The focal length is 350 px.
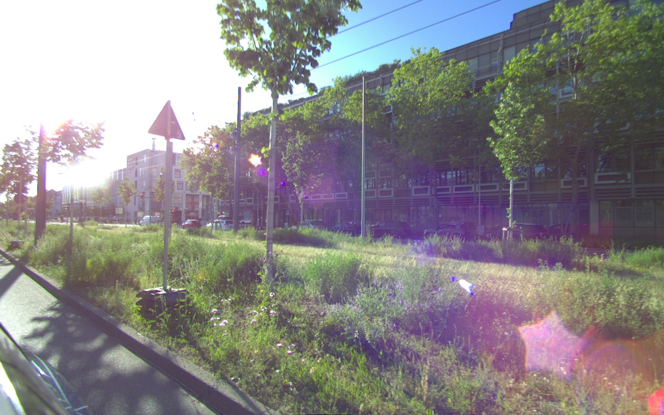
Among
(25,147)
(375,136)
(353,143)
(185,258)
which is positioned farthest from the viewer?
(353,143)

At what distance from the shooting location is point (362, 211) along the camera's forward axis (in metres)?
17.7

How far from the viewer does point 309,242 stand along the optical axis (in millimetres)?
16661

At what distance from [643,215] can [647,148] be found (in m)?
6.78

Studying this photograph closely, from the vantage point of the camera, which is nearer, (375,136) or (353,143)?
(375,136)

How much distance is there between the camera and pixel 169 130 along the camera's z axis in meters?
4.88

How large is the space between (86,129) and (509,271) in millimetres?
13705

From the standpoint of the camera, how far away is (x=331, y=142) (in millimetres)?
36343

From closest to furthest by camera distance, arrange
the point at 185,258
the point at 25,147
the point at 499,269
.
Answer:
the point at 185,258 < the point at 499,269 < the point at 25,147

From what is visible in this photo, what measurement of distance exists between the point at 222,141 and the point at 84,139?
37605 mm

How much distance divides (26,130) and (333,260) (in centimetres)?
1907

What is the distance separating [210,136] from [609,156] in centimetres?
4487

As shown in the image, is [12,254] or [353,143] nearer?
[12,254]

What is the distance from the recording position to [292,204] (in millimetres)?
56345

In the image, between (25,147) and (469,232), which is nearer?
(25,147)

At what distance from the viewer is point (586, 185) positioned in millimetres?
30110

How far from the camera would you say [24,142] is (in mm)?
17847

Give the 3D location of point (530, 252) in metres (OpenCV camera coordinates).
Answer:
(6.31, 1.40, 10.70)

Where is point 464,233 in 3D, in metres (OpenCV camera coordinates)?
(11.42, 2.19, 28.69)

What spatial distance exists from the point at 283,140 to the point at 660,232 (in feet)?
116

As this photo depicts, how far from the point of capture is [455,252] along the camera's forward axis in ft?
39.5

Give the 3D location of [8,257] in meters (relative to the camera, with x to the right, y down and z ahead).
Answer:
(-10.36, 1.61, 11.22)

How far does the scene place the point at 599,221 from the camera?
28274 millimetres
